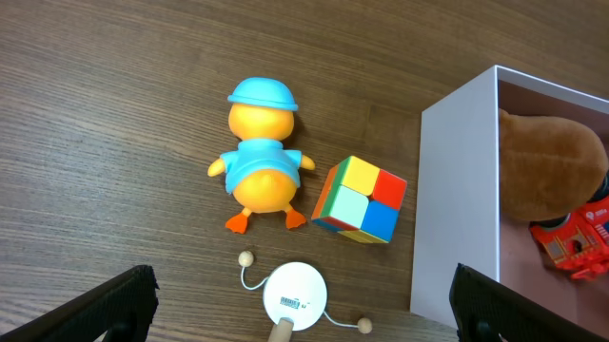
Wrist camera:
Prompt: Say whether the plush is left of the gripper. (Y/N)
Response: N.

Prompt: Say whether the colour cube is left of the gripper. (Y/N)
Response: N.

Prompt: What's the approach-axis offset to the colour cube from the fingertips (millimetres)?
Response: 117 mm.

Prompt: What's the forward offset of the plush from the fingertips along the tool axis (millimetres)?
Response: 158 mm.

